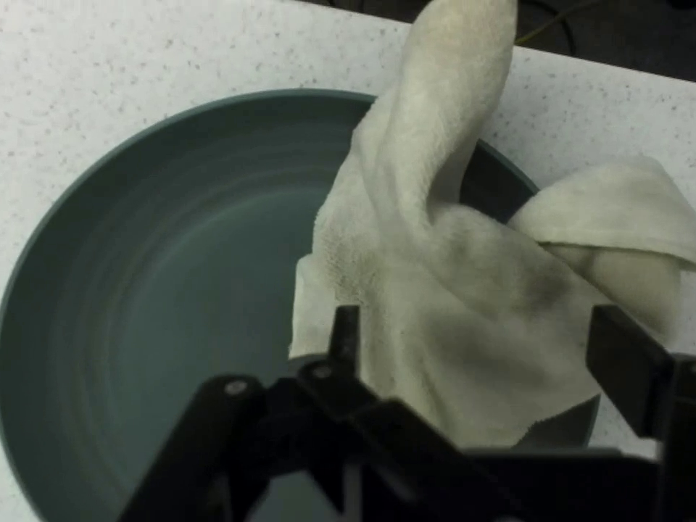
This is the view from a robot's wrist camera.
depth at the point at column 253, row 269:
24.5 centimetres.
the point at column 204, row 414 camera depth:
10.5 centimetres.
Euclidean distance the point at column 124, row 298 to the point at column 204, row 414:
15.7 centimetres.
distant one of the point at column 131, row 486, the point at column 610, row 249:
The point at column 131, row 486.
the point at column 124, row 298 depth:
24.4 centimetres.
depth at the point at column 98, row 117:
22.7 centimetres.
